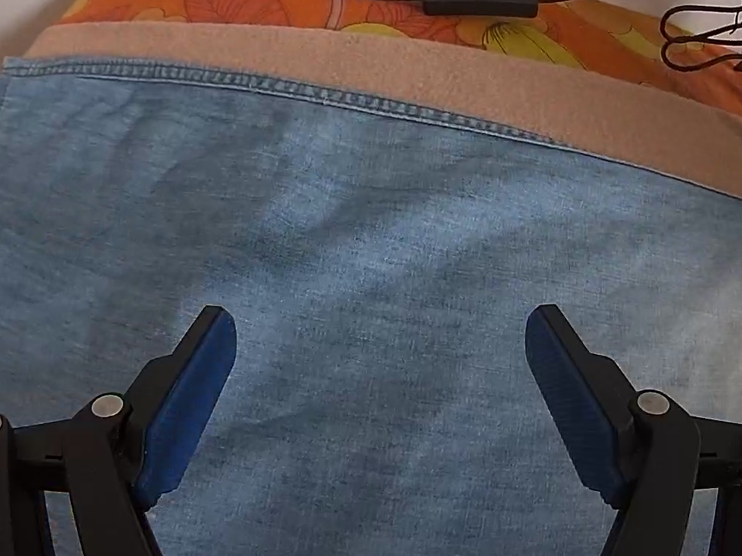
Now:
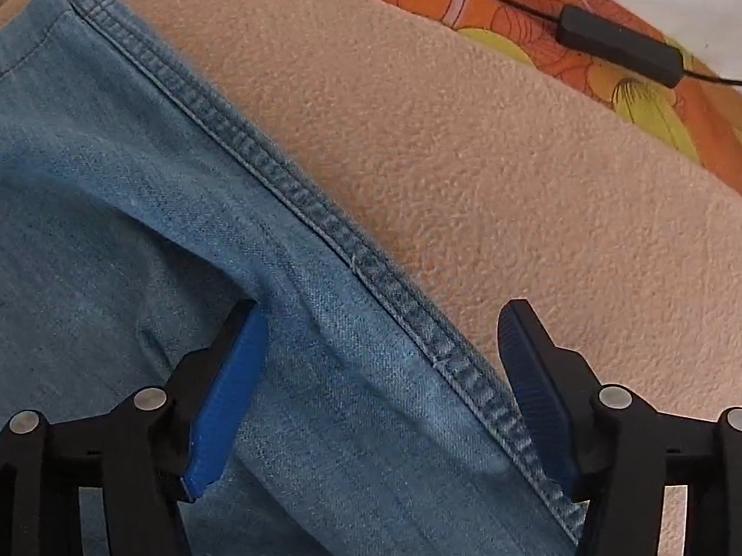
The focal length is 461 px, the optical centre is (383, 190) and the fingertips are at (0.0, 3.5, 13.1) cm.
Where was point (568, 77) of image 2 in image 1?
[439, 36]
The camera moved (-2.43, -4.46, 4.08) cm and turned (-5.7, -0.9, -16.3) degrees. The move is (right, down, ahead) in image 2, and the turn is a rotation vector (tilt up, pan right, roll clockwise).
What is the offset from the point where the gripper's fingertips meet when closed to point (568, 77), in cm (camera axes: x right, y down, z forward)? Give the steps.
Same point in image 1: (439, 36)
Lens distortion: too large to triangulate
Depth by eye ≈ 19.6 cm
Right of the camera ≈ 8.6 cm
Down from the camera ≈ -5.2 cm
From the fingertips = (right, down, depth) - fingertips = (8.6, -5.2, 19.6) - (0.0, 3.5, 13.1) = (8.6, -8.7, 6.5) cm
Between the fingers? no
